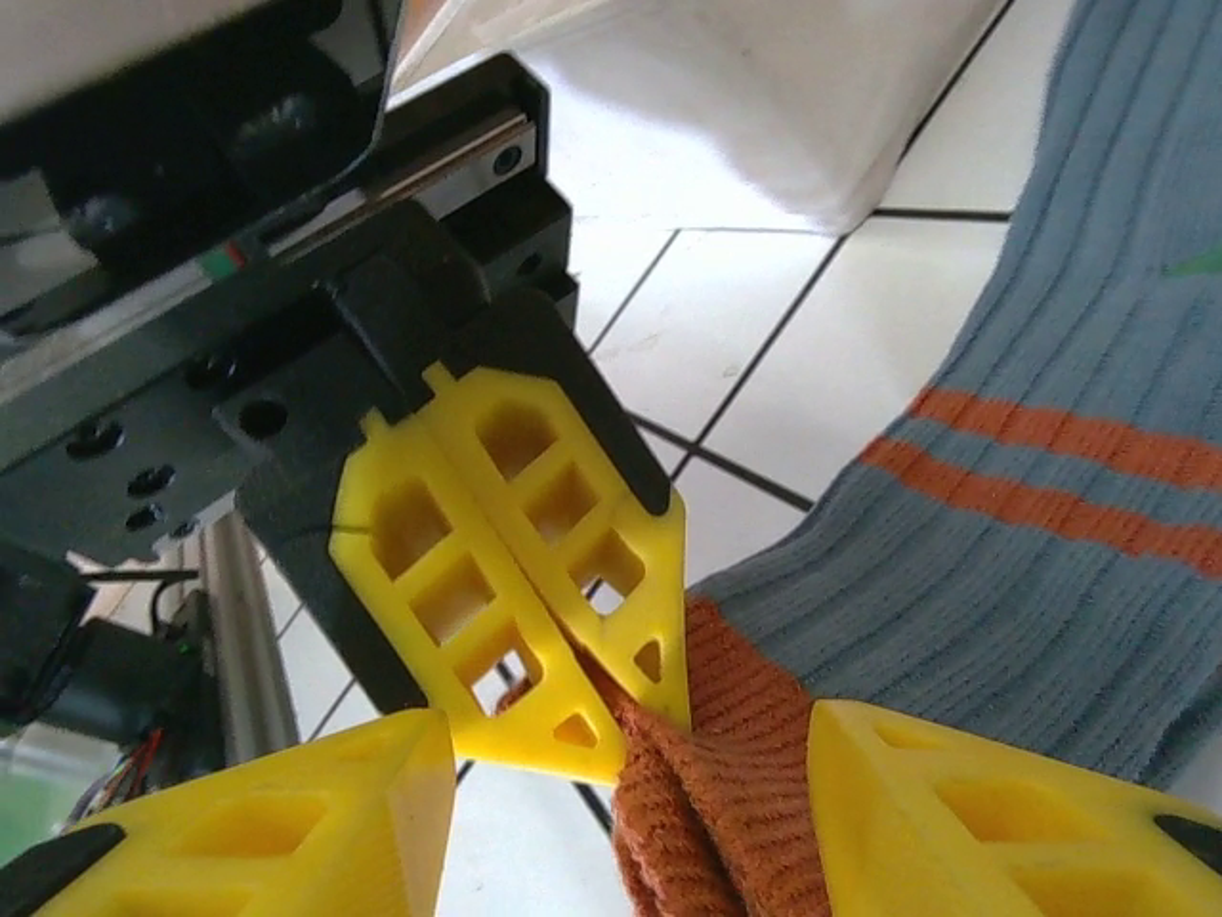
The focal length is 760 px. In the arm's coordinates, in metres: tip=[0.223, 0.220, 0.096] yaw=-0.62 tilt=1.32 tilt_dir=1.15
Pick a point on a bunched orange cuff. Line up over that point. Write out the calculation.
Bunched orange cuff: at (736, 767)
Where the gripper would land: (688, 777)
Error right in the image: about 0.003 m
Error up in the image: about 0.003 m
Image right, in the arm's axes = (cos(yaw), sin(yaw)) = (cos(-0.62), sin(-0.62)) = (0.814, -0.581)
Image up, in the arm's axes = (-sin(yaw), cos(yaw)) = (0.581, 0.814)
Move = error right * image right + error up * image up = 0.003 * (0.814, -0.581) + 0.003 * (0.581, 0.814) = (0.004, 0.001) m
Goal = tip + move = (0.223, 0.220) + (0.004, 0.001) = (0.227, 0.221) m
Length of the move = sqrt(0.004^2 + 0.001^2) = 0.004 m
Lined up before moving (within 0.02 m)? 0.004 < 0.02, so yes
